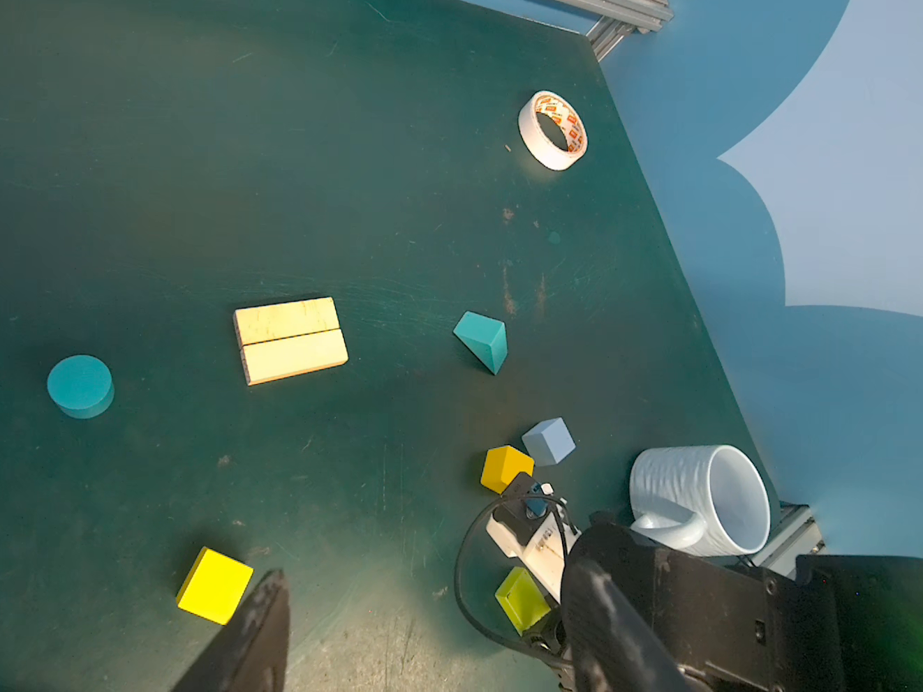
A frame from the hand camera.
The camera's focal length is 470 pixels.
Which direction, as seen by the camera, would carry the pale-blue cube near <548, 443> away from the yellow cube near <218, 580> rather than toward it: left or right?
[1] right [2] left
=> 1
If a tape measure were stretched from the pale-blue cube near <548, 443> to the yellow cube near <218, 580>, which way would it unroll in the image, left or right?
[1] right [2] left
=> 2
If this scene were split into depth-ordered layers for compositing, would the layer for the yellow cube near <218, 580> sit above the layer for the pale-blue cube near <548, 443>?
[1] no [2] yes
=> 2
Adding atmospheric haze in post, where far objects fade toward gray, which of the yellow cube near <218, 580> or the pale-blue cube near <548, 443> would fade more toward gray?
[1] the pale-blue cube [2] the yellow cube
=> 1
